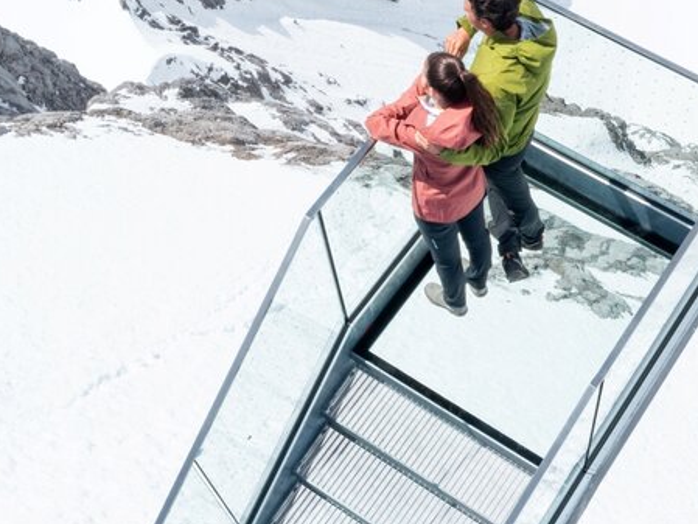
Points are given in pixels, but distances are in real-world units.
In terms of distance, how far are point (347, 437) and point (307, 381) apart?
1.80 feet

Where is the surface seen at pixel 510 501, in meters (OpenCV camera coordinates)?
(1.14, 1.69, 7.31)

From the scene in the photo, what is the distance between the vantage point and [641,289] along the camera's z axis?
23.3 ft

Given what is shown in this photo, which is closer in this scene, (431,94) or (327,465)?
(431,94)

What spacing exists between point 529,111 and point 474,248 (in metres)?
1.03

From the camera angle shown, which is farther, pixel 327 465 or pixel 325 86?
pixel 325 86

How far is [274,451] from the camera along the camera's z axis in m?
7.53

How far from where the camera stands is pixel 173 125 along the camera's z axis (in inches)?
908

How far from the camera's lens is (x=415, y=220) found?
7.09m

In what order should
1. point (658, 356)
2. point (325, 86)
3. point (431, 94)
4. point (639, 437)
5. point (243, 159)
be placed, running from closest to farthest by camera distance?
point (431, 94)
point (658, 356)
point (639, 437)
point (243, 159)
point (325, 86)

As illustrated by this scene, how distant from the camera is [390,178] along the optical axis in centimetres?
695

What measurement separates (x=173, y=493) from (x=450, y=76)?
3237 millimetres

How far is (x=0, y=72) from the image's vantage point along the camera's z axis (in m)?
37.3

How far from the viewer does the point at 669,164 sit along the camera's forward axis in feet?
24.8

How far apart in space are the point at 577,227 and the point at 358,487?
2.48m

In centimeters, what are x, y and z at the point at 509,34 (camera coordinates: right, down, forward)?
(101, -144, 655)

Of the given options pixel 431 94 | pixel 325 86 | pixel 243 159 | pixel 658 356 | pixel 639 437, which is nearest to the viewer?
pixel 431 94

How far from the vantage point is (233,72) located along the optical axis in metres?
49.3

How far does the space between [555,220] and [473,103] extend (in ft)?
5.73

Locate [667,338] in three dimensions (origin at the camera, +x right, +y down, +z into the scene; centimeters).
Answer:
(228, 55, 731)

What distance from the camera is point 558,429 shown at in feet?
23.6

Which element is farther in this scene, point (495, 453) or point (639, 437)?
point (639, 437)

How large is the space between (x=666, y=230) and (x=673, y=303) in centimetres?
103
